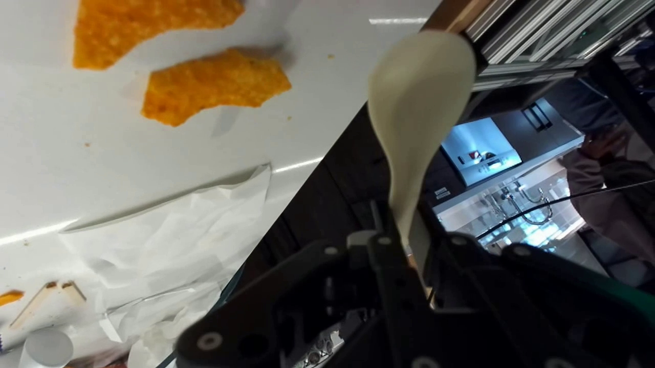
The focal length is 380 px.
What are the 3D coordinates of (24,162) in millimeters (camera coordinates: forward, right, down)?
(134, -109, -8)

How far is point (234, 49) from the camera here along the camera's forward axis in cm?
13.6

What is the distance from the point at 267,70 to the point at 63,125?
73 millimetres

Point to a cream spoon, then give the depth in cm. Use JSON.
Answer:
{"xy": [412, 135], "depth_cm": 14.4}

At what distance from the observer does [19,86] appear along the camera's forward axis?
10.7 cm

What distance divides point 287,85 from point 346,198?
1378 millimetres

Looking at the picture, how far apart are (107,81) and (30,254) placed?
0.132 m

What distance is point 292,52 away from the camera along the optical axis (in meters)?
0.153

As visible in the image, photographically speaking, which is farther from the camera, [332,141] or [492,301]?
[332,141]

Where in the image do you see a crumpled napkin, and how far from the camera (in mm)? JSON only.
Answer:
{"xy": [176, 227], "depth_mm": 255}

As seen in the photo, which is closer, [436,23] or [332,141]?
[332,141]

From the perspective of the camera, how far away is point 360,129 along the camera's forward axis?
5.360ft

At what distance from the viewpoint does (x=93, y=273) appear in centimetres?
26.0

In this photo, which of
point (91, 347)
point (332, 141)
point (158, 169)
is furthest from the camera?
point (91, 347)

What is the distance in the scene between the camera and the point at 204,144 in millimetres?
182

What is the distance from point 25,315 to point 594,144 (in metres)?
1.613

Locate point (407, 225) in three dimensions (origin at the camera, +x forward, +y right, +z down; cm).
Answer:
(15.5, 3.2, 1.6)

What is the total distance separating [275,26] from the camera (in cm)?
13.6

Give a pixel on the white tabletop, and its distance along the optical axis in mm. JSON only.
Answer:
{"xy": [128, 174], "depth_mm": 173}

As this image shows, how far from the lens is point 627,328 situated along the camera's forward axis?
9.3 centimetres
